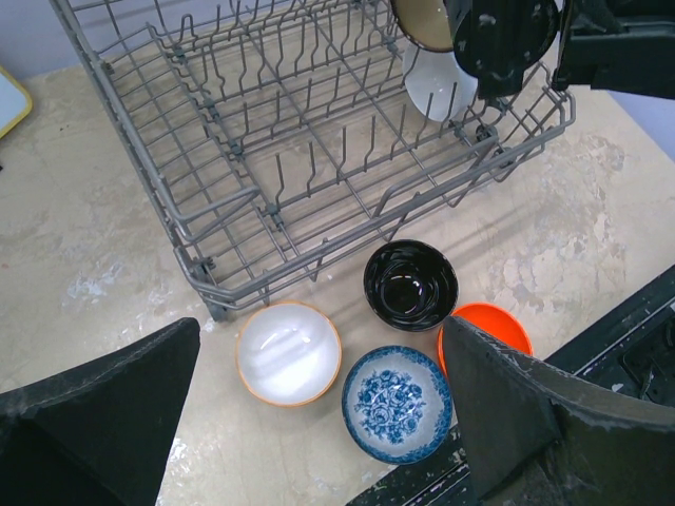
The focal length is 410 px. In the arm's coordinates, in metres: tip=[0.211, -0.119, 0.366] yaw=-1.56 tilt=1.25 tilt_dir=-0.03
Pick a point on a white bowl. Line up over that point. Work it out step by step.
White bowl: pixel (289, 348)
Going straight down, the gripper lands at: (297, 400)
Offset right in the image ≈ -0.010 m
Offset up in the image ≈ 0.060 m
Image right, in the arm's axes = (cos(yaw), sin(yaw)) = (cos(-1.56), sin(-1.56)) = (0.011, -1.000)
Image up, in the arm's axes = (-sin(yaw), cos(yaw)) = (1.000, 0.011)
Move = offset right × image right + offset up × image up = -0.010 × (0.011, -1.000) + 0.060 × (1.000, 0.011) = (0.060, 0.011) m
Goal = tip + move = (0.211, -0.119) + (0.060, 0.011) = (0.271, -0.108) m
Length of the move = √(0.060² + 0.011²) = 0.061 m
Already lined up (within 0.02 m)? 0.061 ≥ 0.02, so no
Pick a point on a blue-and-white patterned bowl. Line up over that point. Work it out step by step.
Blue-and-white patterned bowl: pixel (397, 401)
Going straight down, the gripper lands at: (297, 400)
Offset right in the image ≈ 0.116 m
Offset up in the image ≈ 0.003 m
Image right, in the arm's axes = (cos(yaw), sin(yaw)) = (cos(-1.56), sin(-1.56)) = (0.011, -1.000)
Image up, in the arm's axes = (-sin(yaw), cos(yaw)) = (1.000, 0.011)
Move = offset right × image right + offset up × image up = 0.116 × (0.011, -1.000) + 0.003 × (1.000, 0.011) = (0.004, -0.116) m
Goal = tip + move = (0.211, -0.119) + (0.004, -0.116) = (0.215, -0.235) m
Length of the move = √(0.004² + (-0.116)²) = 0.116 m
Already lined up (within 0.02 m)? 0.116 ≥ 0.02, so no
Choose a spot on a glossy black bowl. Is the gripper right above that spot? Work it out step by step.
Glossy black bowl: pixel (411, 287)
Going straight down, the gripper lands at: (297, 400)
Offset right in the image ≈ 0.141 m
Offset up in the image ≈ 0.139 m
Image right, in the arm's axes = (cos(yaw), sin(yaw)) = (cos(-1.56), sin(-1.56)) = (0.011, -1.000)
Image up, in the arm's axes = (-sin(yaw), cos(yaw)) = (1.000, 0.011)
Move = offset right × image right + offset up × image up = 0.141 × (0.011, -1.000) + 0.139 × (1.000, 0.011) = (0.141, -0.139) m
Goal = tip + move = (0.211, -0.119) + (0.141, -0.139) = (0.352, -0.258) m
Length of the move = √(0.141² + (-0.139)²) = 0.198 m
Lined up (within 0.02 m)? 0.198 ≥ 0.02, so no
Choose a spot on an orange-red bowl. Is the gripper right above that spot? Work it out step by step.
Orange-red bowl: pixel (490, 318)
Going straight down, the gripper lands at: (297, 400)
Offset right in the image ≈ 0.229 m
Offset up in the image ≈ 0.095 m
Image right, in the arm's axes = (cos(yaw), sin(yaw)) = (cos(-1.56), sin(-1.56)) = (0.011, -1.000)
Image up, in the arm's axes = (-sin(yaw), cos(yaw)) = (1.000, 0.011)
Move = offset right × image right + offset up × image up = 0.229 × (0.011, -1.000) + 0.095 × (1.000, 0.011) = (0.098, -0.228) m
Goal = tip + move = (0.211, -0.119) + (0.098, -0.228) = (0.309, -0.347) m
Length of the move = √(0.098² + (-0.228)²) = 0.248 m
Lined up (within 0.02 m)? 0.248 ≥ 0.02, so no
